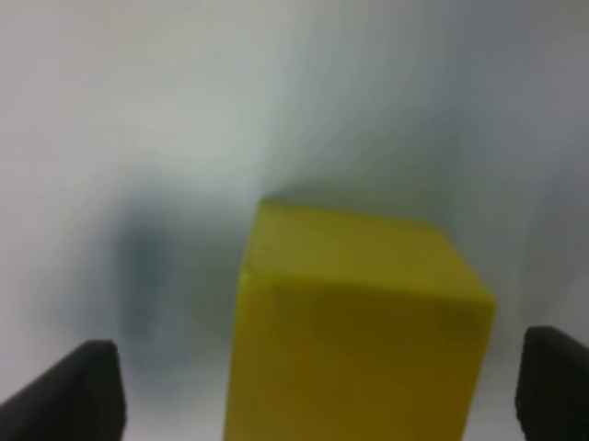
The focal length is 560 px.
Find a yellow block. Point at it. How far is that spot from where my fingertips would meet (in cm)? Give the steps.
Where the fingertips would meet: at (308, 360), depth ≈ 12.0 cm
Yellow block: at (364, 317), depth ≈ 8.8 cm
Forward = object depth - fingertip depth = 8.8 - 12.0 = -3.2 cm
Right of the fingertips ≈ 0.8 cm
Down from the fingertips ≈ -1.5 cm
Distance = sqrt(forward^2 + right^2 + down^2) = sqrt((-3.2)^2 + 0.8^2 + (-1.5)^2) = 3.6 cm
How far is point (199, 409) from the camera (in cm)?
13.2
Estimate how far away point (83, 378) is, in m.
0.101
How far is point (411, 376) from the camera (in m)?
0.091
